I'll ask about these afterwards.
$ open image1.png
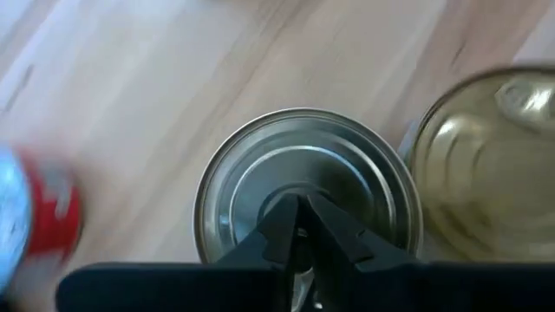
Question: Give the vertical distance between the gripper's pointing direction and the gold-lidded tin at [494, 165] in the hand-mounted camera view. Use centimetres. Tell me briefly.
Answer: 0.9 centimetres up.

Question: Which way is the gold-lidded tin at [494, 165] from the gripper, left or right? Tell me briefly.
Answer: My answer: right.

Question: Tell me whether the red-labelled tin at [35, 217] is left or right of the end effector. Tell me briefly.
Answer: Going by the photo, left.

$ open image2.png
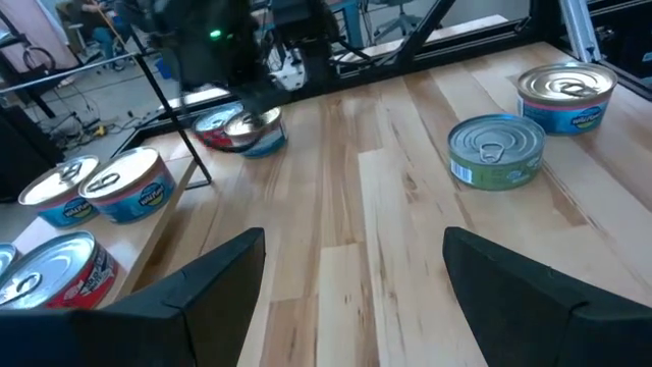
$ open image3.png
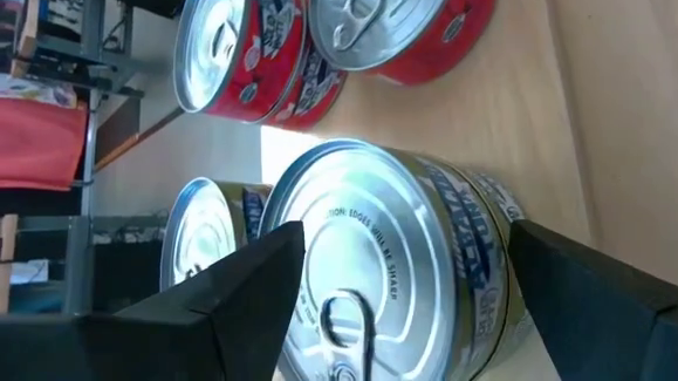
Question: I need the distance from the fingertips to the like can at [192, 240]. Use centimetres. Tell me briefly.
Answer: 12.1 centimetres away.

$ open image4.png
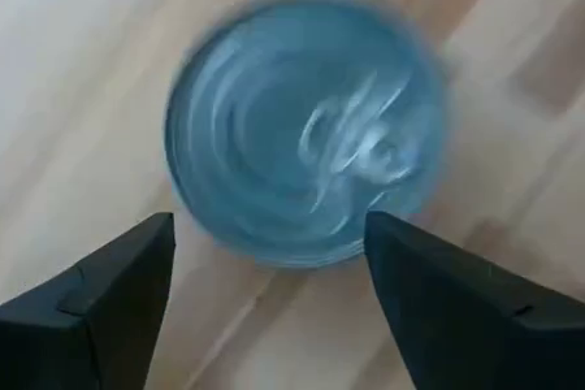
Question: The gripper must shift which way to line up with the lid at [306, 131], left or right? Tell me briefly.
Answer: I'd say right.

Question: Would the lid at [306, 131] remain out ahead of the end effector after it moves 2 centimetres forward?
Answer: Yes

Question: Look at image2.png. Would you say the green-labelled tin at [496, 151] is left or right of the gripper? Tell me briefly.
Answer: I'm going with right.

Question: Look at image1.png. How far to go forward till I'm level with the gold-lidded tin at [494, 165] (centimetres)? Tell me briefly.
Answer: 2.2 centimetres or so.

